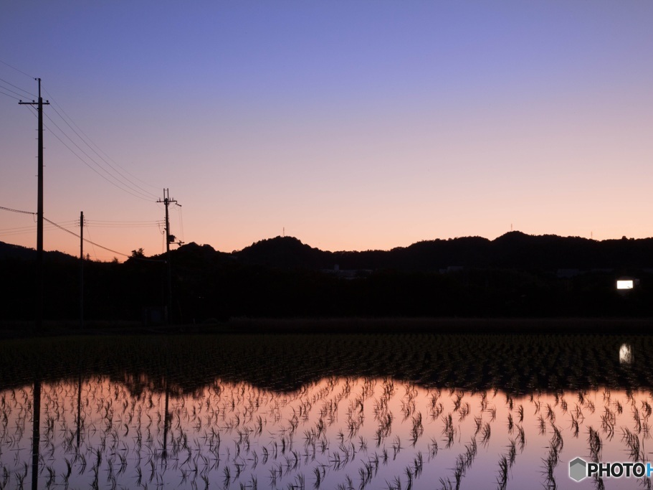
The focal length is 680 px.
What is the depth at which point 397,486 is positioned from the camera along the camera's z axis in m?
7.20

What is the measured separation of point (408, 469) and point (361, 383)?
330 inches

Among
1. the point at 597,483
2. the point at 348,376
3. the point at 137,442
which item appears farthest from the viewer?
the point at 348,376

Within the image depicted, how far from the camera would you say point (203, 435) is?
10.1 m

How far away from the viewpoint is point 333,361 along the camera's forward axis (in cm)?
2180

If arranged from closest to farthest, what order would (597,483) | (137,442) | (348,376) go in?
(597,483), (137,442), (348,376)

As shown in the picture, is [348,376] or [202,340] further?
[202,340]

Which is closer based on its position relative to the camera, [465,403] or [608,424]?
[608,424]

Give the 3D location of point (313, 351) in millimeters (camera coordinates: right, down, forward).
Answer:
(-493, 4067, 25999)

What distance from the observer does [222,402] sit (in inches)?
526

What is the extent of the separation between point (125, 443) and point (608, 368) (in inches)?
562

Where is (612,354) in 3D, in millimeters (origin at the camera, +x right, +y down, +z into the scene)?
(9737, 3742, 23124)

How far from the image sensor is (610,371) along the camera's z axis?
18.1 meters

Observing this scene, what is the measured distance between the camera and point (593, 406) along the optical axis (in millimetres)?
12421

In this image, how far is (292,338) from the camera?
3409 cm

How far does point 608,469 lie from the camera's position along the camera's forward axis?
25.7ft

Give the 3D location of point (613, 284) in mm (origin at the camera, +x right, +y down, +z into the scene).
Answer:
(23008, 3174, 54369)

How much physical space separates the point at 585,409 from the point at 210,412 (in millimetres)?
6683

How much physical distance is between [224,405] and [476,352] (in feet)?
44.6

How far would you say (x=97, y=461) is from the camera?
333 inches

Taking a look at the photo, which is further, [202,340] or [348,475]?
[202,340]

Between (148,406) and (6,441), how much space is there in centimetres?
341

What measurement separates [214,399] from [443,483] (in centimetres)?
726
